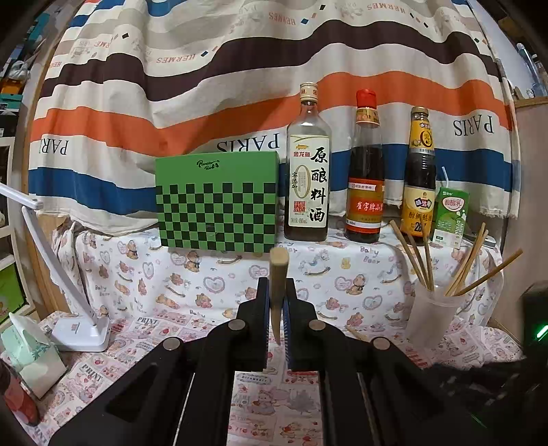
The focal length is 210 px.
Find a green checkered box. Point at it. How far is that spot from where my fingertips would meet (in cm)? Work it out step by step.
Where the fingertips would meet: pixel (272, 283), depth ≈ 13.1 cm
Green checkered box: pixel (218, 202), depth ≈ 26.7 cm
Forward = object depth − fingertip depth = 26.7 − 13.1 = 13.6 cm
Right of the fingertips ≈ -7.1 cm
Down from the fingertips ≈ -7.0 cm
Straight-line distance = √(forward² + right² + down²) = √(13.6² + (-7.1)² + (-7.0)²) = 16.9 cm
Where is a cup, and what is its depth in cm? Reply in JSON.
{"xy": [432, 312], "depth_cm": 22.9}
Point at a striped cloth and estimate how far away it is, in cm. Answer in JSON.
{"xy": [143, 81], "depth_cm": 27.3}
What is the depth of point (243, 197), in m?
0.263
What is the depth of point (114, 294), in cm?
36.0
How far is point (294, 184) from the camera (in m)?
0.309
